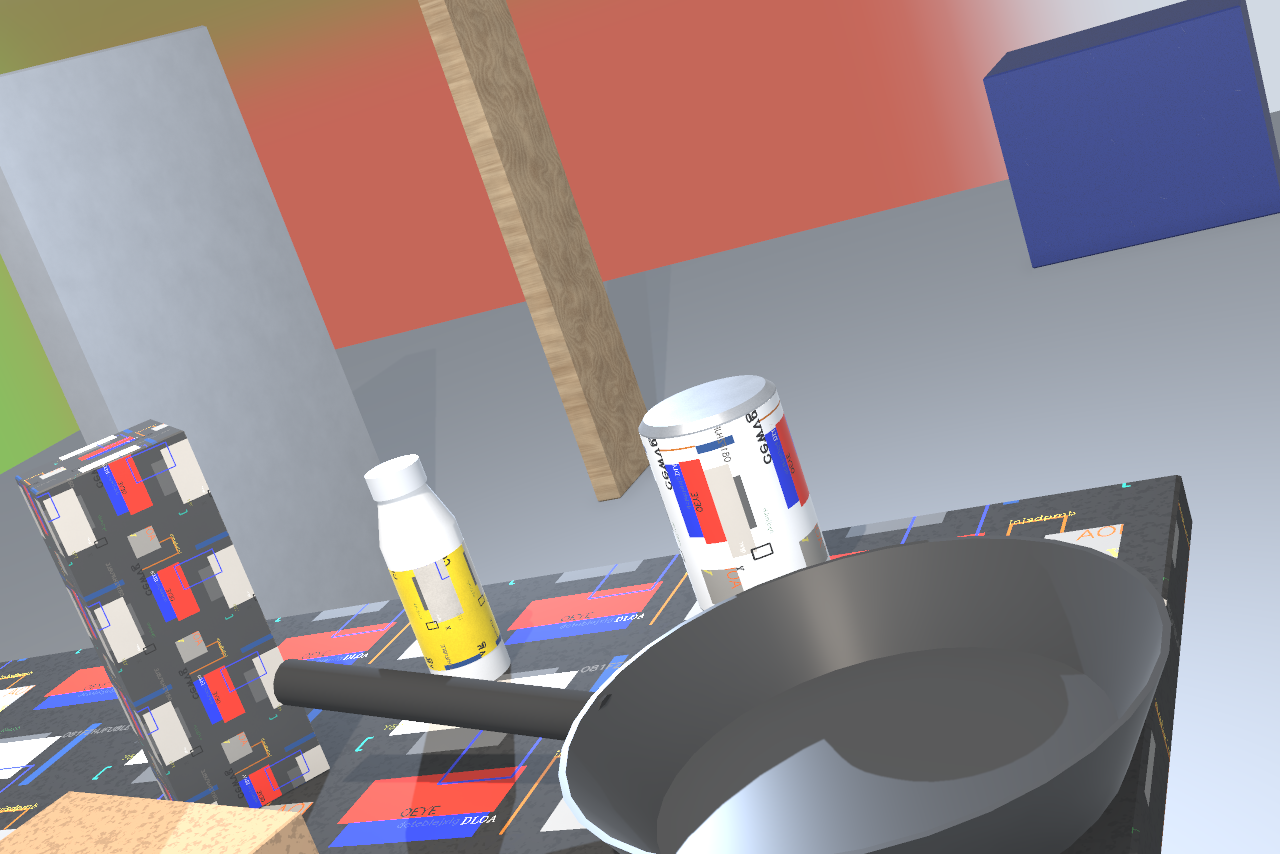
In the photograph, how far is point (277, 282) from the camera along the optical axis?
8.827 ft

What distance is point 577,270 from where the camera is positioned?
124.43 inches

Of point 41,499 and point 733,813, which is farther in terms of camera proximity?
point 41,499

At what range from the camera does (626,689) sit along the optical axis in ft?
2.17

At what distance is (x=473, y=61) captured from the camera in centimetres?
293.1

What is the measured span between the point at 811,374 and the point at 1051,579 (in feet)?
9.61

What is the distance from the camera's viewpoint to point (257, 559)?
251.5 cm

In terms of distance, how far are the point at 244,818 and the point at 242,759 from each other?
166mm

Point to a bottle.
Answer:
[435,574]

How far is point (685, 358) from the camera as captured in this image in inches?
161.50

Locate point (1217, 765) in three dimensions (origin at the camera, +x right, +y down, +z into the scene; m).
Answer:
(0.616, 0.361, 1.631)

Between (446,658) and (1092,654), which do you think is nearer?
(1092,654)

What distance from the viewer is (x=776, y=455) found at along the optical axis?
0.77 m

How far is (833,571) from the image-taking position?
2.303 feet

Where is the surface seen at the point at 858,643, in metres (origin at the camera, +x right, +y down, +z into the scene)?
(0.099, 0.098, 0.693)

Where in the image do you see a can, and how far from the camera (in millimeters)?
(732,486), 759 millimeters

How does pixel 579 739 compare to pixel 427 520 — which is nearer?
pixel 579 739

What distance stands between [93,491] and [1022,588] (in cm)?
42.4

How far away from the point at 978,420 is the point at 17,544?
3101 mm
